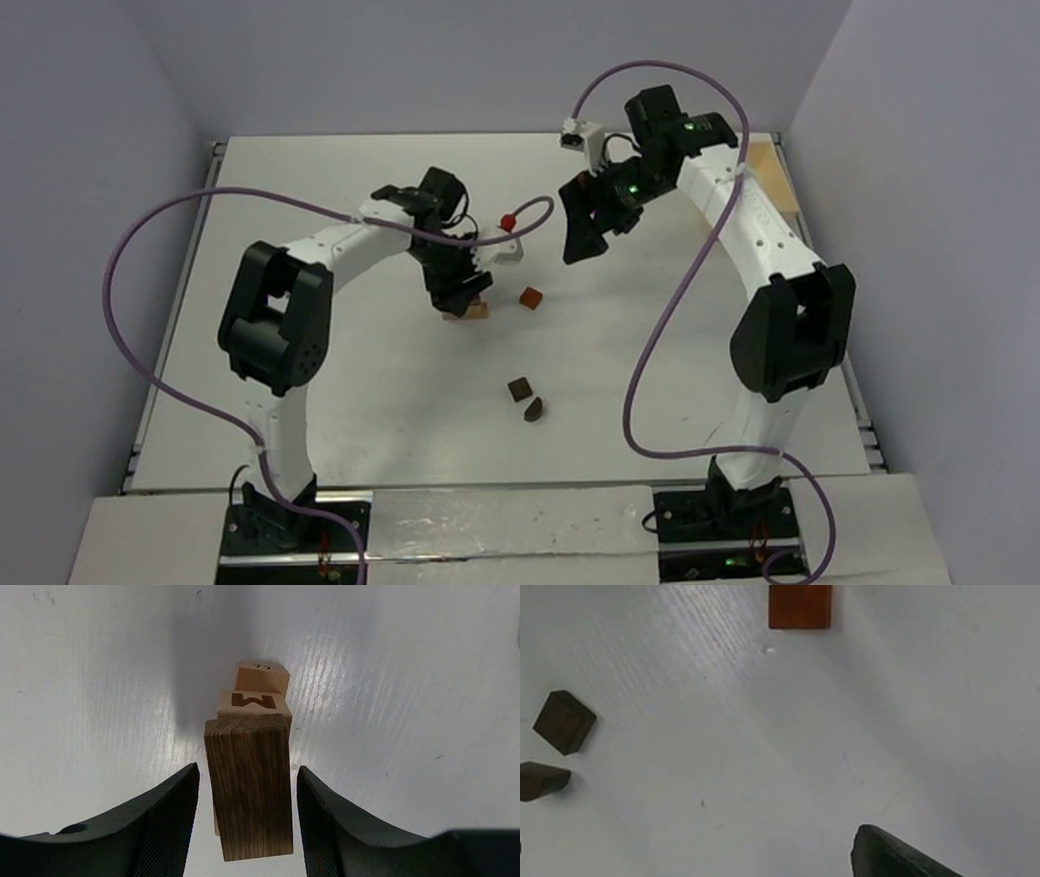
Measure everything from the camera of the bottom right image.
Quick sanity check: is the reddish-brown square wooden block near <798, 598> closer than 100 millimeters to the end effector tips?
Nope
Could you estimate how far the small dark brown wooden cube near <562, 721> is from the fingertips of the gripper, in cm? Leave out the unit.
23.7
